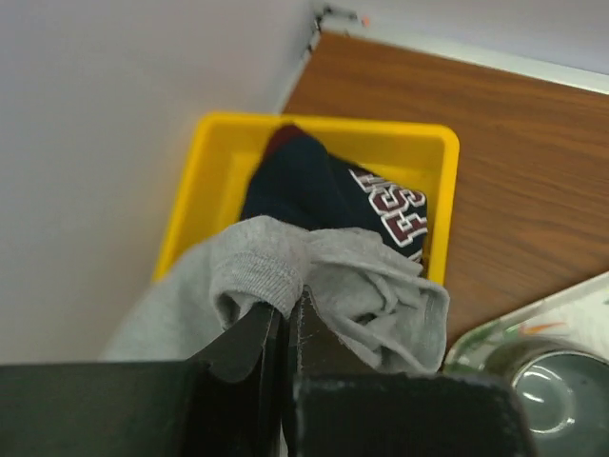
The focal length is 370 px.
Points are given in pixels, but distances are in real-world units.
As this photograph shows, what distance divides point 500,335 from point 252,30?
1.254 ft

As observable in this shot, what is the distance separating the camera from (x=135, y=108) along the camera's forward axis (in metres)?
0.291

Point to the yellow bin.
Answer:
[324,133]

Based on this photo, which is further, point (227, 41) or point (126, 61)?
point (227, 41)

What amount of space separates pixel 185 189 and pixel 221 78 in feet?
0.391

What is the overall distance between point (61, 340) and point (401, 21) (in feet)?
1.576

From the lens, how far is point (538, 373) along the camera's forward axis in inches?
11.29

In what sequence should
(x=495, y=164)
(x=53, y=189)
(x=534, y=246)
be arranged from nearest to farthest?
1. (x=53, y=189)
2. (x=534, y=246)
3. (x=495, y=164)

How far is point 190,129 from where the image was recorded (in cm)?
35.9

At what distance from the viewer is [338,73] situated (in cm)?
43.1

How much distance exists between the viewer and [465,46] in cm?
41.2

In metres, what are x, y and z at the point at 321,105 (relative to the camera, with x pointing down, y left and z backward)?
(-0.144, -0.012, -0.423)

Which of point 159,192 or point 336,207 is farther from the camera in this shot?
point 159,192

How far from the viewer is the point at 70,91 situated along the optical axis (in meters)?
0.240

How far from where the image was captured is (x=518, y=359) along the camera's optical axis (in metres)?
0.248

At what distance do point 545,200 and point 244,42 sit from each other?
1.105ft

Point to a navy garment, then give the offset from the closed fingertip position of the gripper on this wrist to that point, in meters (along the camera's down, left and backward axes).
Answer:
(324, 190), offset (-0.055, -0.018, -0.129)

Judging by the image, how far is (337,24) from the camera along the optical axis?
0.463m

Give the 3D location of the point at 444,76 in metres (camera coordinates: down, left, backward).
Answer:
(-0.169, -0.146, -0.401)
